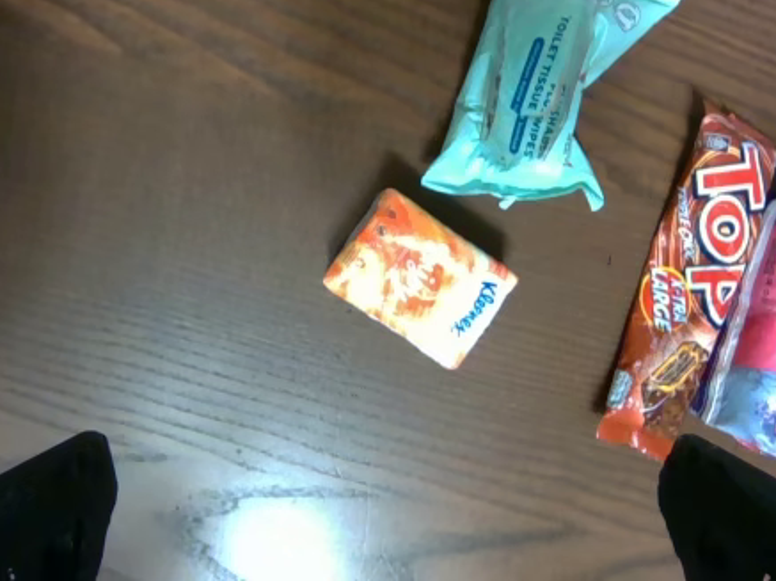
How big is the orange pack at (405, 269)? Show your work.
True size ≈ 7.5 cm
Opposite edges: (352, 233), (488, 326)
Size in the image = √((488 − 352)² + (326 − 233)²) = 165 px
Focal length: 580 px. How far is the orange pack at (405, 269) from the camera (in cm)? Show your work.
Depth = focal length × true size / size in the image = 580 × 7.5 / 165 = 26.4 cm
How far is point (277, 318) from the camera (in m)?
0.282
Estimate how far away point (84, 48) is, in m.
0.260
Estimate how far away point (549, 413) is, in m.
0.303
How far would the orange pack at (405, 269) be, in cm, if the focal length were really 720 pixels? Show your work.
Depth = focal length × true size / size in the image = 720 × 7.5 / 165 = 32.7 cm
